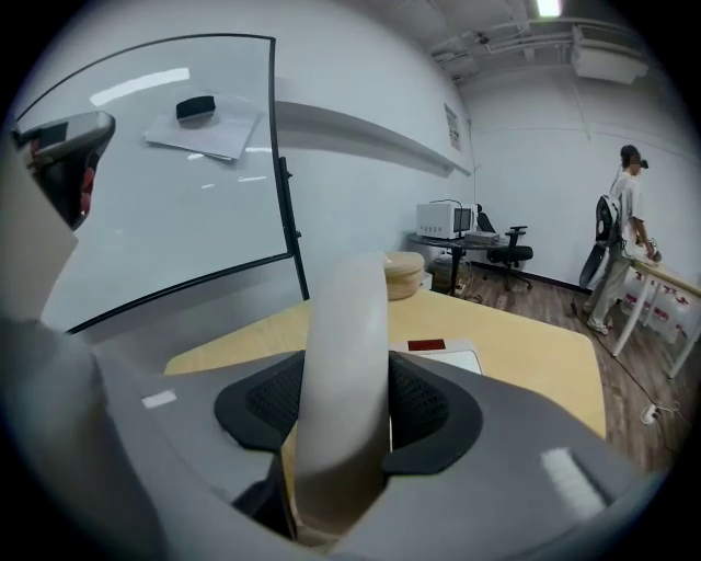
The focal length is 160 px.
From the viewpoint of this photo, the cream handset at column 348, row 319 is 9.4 cm away.
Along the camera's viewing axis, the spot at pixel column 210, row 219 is 37.0 cm out.
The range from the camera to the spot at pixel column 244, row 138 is 35.1 cm.
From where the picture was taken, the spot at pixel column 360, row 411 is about 7.0 cm away.
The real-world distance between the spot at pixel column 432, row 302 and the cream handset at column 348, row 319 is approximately 32.1 cm.
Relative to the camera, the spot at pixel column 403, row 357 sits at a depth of 8.4 cm.
